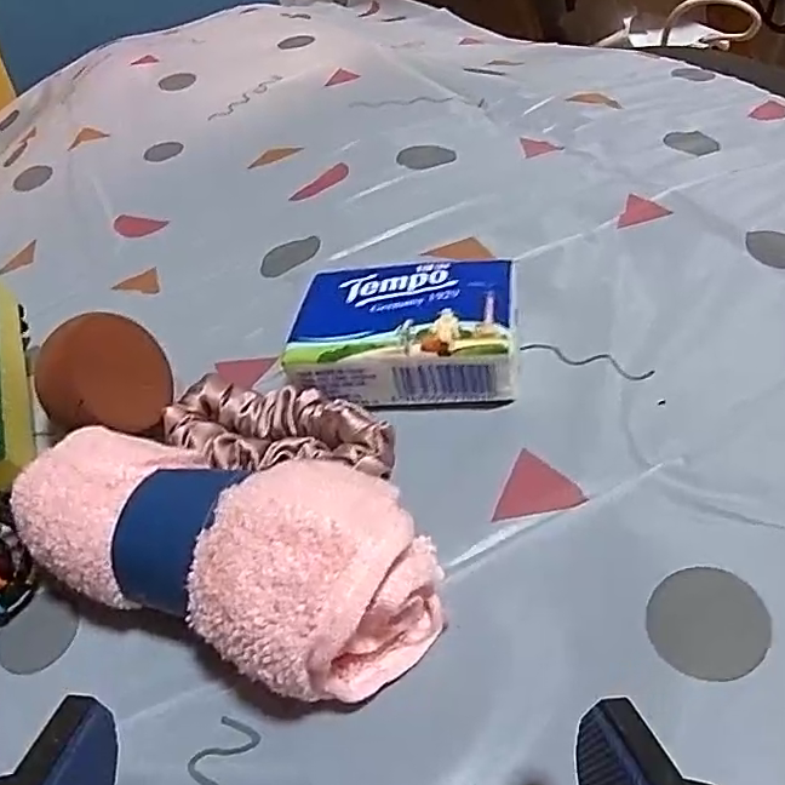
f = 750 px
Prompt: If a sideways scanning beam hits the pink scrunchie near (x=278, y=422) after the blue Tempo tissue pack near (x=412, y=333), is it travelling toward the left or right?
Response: Left

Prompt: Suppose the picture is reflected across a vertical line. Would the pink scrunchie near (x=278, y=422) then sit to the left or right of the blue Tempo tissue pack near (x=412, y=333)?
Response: Right

